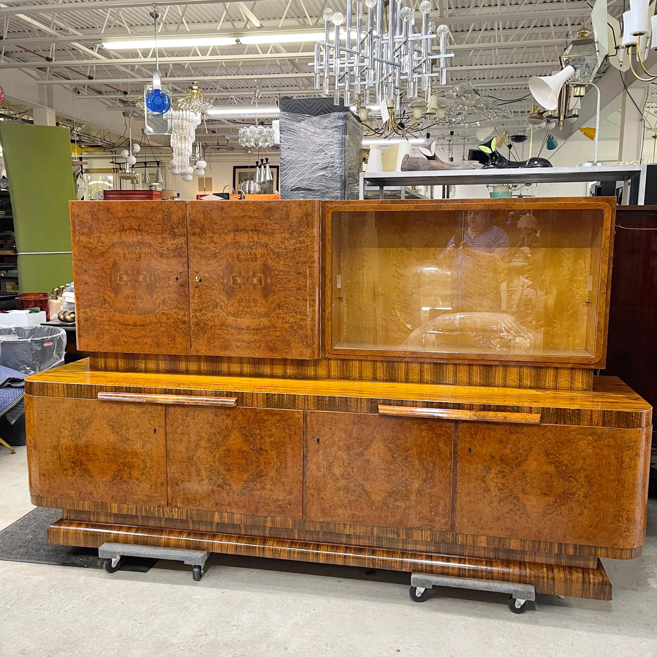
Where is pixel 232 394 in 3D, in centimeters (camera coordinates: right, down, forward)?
(-40, 28, 249)

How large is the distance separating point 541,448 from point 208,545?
1.43 metres

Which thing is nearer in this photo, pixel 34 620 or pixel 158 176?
pixel 34 620

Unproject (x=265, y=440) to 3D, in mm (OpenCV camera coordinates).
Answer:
(-262, 466, 2488)

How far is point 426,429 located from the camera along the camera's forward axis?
7.67 feet

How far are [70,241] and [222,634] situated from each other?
7124 millimetres

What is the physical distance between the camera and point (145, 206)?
2658mm

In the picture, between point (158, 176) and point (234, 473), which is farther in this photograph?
point (158, 176)

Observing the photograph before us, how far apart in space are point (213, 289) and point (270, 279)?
10.6 inches

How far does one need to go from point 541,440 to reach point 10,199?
875cm

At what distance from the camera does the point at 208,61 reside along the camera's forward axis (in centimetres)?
889

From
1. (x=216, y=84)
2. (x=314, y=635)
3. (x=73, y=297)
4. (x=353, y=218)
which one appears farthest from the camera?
(x=216, y=84)

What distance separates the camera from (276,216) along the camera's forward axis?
2.55m

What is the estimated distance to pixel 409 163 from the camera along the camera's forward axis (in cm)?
299

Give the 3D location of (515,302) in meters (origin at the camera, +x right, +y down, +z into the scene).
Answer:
(0.83, -0.12, 2.65)

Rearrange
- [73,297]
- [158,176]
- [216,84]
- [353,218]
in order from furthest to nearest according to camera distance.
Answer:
1. [158,176]
2. [216,84]
3. [73,297]
4. [353,218]

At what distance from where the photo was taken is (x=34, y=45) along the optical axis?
9570mm

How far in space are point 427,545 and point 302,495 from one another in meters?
0.54

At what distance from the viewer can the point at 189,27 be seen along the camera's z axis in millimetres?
8641

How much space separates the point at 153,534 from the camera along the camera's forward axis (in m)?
2.61

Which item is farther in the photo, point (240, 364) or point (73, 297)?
point (73, 297)

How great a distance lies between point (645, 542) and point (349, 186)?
2.27 m

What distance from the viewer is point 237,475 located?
2525 millimetres
